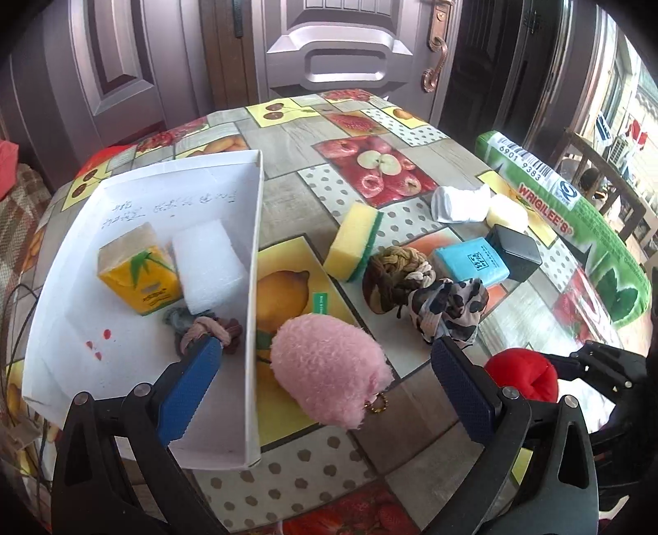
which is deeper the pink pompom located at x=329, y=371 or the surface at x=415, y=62 the surface at x=415, y=62
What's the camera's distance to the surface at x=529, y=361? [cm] 11 cm
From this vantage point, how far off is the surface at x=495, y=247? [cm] 22 cm
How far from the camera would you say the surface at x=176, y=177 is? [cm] 27 cm
